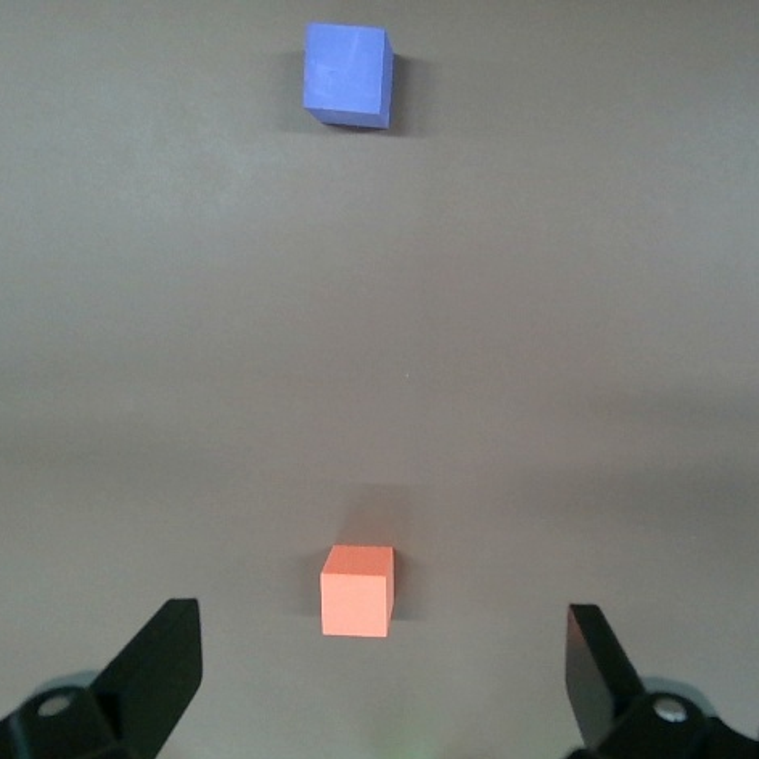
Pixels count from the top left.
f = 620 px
**If the robot picked up the blue block near (349,60) and carried it over to the orange block near (356,579), would it move up or down in the image?**
down

**In the camera image, which side of the orange block near (356,579) is the hand on: right or left?**
right

**Based on the image, should the gripper go left or right to retreat from the blue block near (349,60)?**
right

